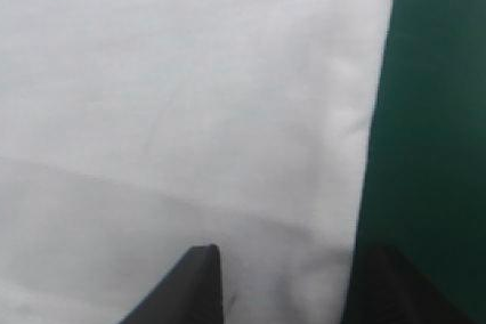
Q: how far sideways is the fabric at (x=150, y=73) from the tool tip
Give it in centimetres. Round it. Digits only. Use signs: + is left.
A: +3
